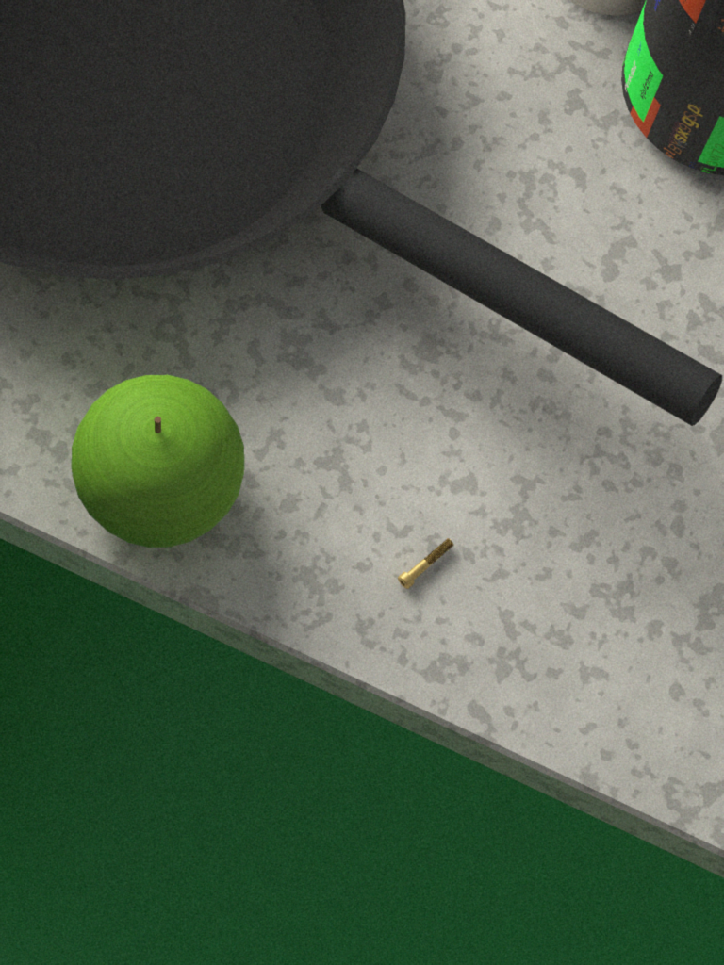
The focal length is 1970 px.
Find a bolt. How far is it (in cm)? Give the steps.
Pixel: (424, 564)
Endpoints: (401, 584), (449, 538)
Apparent size = sqrt((449 - 401)**2 + (584 - 538)**2) = 66 px
Physical size ~ 2.7 cm
Distance = focal length * physical size / apparent size = 1970 * 2.7 / 66 = 80.6 cm
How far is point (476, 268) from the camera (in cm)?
75.5
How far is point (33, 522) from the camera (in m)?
0.760
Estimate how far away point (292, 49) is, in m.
0.844
